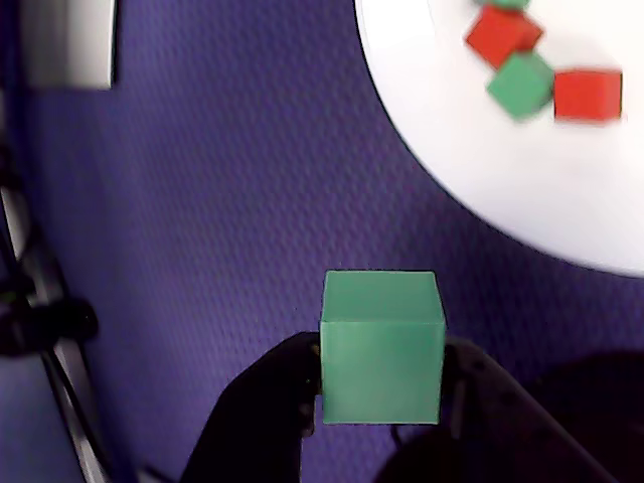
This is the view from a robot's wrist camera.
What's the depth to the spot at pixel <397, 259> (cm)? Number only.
27.0
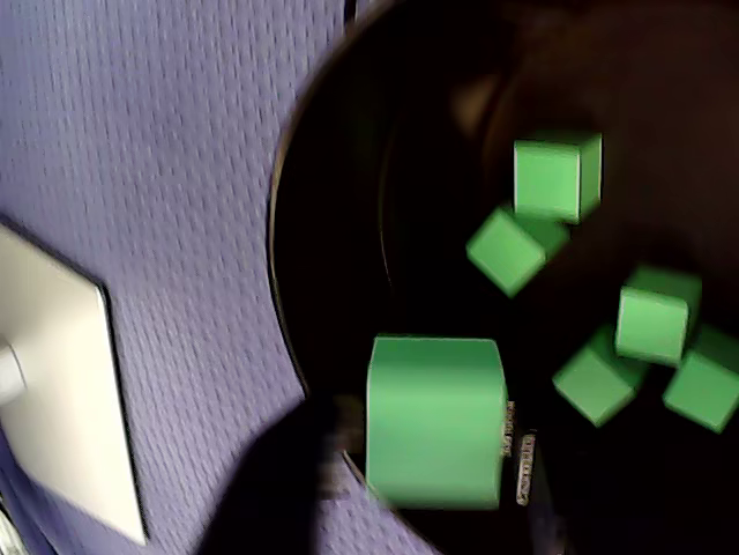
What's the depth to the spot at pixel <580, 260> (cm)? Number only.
15.8
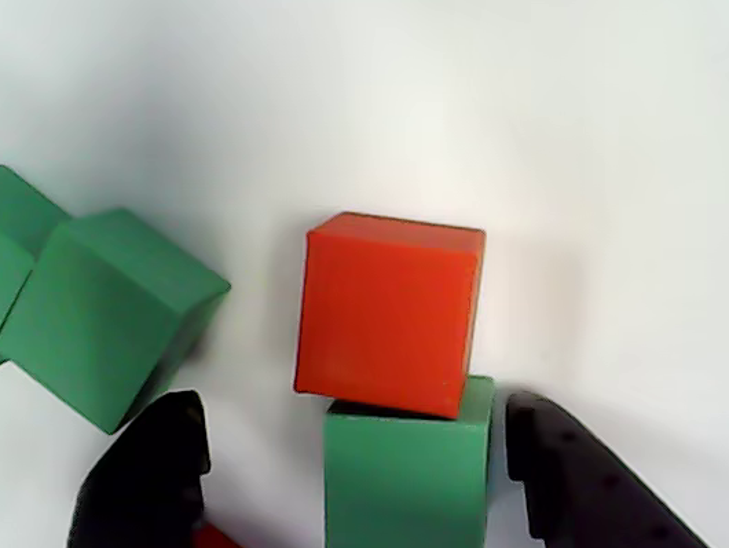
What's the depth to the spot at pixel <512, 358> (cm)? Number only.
10.4
